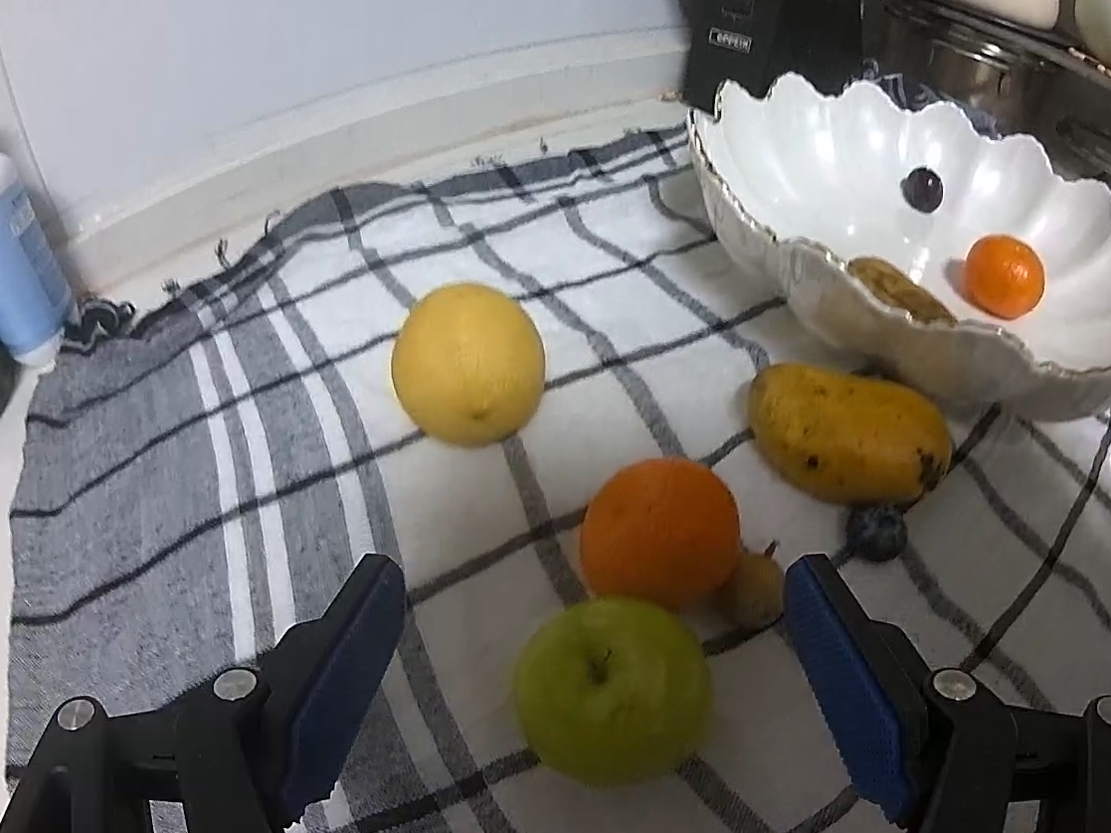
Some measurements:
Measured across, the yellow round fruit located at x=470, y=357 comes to 5 cm.
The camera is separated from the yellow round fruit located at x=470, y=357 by 19 cm.
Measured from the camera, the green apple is 12 cm away.
